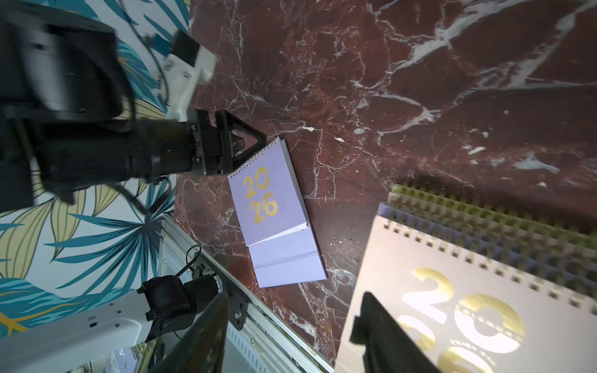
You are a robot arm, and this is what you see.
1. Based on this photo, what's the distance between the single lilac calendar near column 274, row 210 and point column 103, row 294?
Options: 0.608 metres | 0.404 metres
0.608 metres
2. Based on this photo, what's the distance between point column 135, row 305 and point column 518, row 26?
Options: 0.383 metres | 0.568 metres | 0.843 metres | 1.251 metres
0.568 metres
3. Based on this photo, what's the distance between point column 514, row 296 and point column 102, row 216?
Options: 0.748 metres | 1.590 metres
0.748 metres
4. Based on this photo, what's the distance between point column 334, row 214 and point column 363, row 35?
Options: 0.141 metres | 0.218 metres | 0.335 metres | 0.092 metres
0.218 metres
